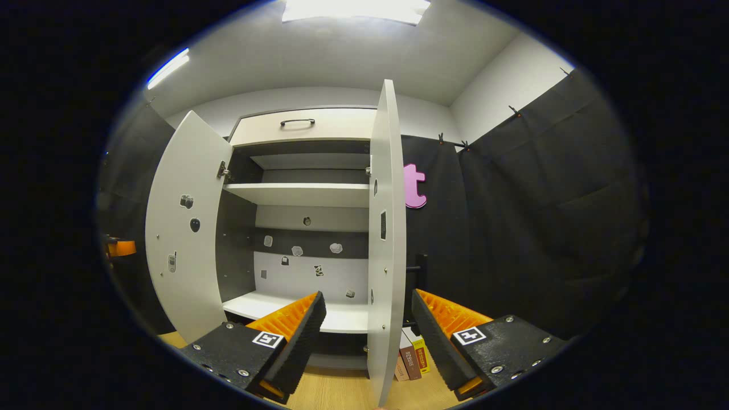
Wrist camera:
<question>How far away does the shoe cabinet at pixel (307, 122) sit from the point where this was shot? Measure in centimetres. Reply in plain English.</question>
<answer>35.5 centimeters or so.</answer>
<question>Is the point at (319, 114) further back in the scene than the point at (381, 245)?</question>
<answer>Yes</answer>
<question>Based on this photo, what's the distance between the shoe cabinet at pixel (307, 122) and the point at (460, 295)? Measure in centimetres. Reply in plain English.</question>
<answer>I get 92.0 centimeters.</answer>
